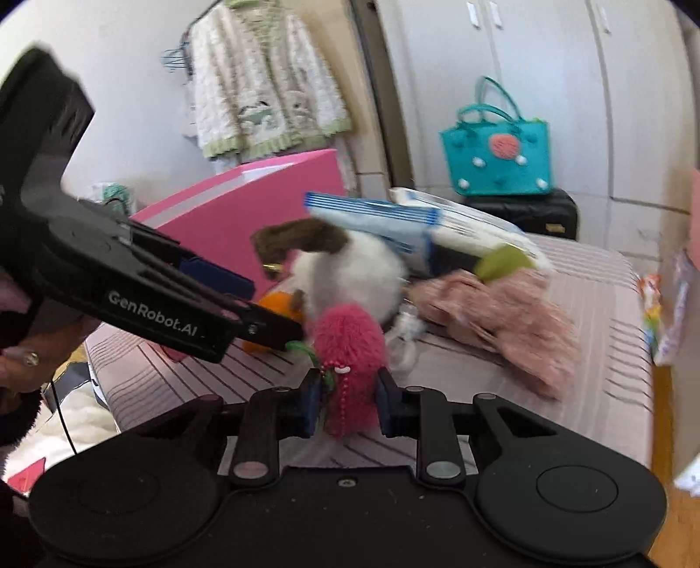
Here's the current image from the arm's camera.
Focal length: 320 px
**Question:** Find the pink fuzzy toy. Give the pixel, then the depth in meters. Don't guess: give "absent" if it isn't shown.
**Answer:** column 347, row 350, 0.139m

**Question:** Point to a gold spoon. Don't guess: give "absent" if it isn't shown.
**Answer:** absent

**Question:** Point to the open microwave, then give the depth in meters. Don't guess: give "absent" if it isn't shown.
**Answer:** absent

